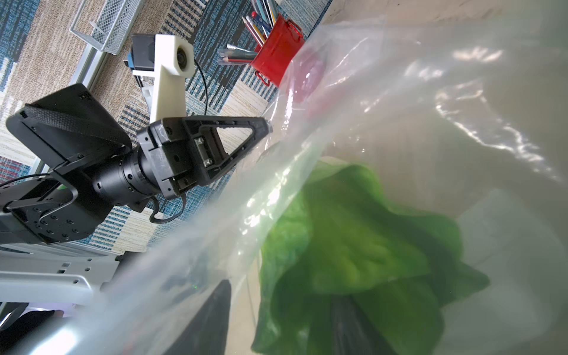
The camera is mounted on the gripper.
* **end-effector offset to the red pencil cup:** 0.004 m to the right, 0.126 m up and 0.321 m forward
